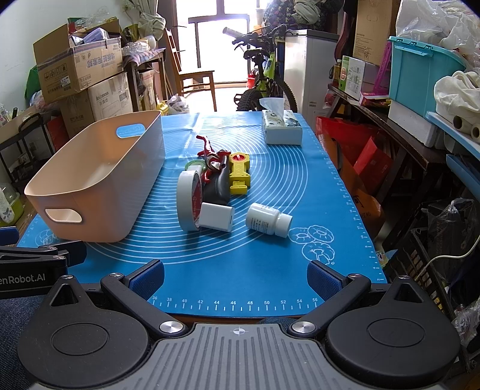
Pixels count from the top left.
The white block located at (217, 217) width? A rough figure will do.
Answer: ~2in
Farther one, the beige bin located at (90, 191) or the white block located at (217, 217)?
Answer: the white block
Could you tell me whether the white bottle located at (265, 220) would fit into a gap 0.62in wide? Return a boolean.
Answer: false
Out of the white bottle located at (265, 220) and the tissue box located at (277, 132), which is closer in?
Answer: the white bottle
